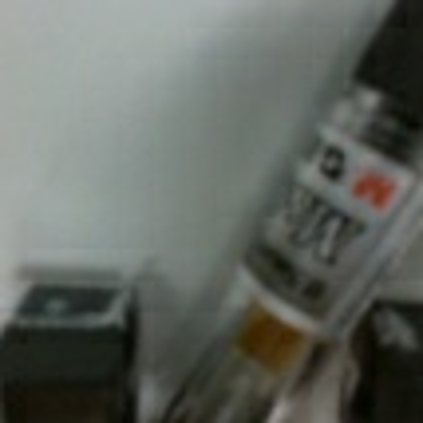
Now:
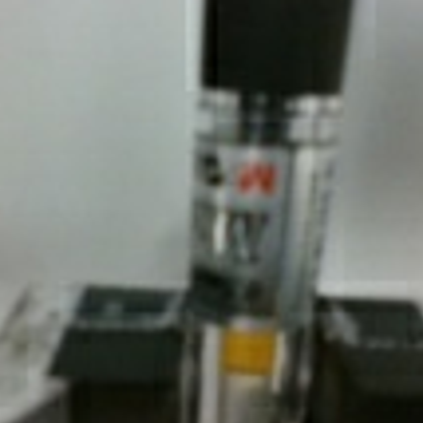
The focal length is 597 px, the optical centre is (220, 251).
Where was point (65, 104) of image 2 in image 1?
out of view
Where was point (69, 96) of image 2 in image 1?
out of view
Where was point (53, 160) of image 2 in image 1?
out of view
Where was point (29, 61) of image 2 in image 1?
out of view
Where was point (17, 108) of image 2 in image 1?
out of view
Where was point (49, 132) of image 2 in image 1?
out of view
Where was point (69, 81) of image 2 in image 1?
out of view
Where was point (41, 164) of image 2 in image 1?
out of view
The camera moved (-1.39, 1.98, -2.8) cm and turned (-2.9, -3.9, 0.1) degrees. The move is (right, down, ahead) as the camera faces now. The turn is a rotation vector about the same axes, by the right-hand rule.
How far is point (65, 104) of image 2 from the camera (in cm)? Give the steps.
In image 1: out of view, so can't triangulate
Depth ≈ 9.5 cm
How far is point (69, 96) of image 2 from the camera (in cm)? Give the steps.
In image 1: out of view, so can't triangulate
Depth ≈ 9.4 cm
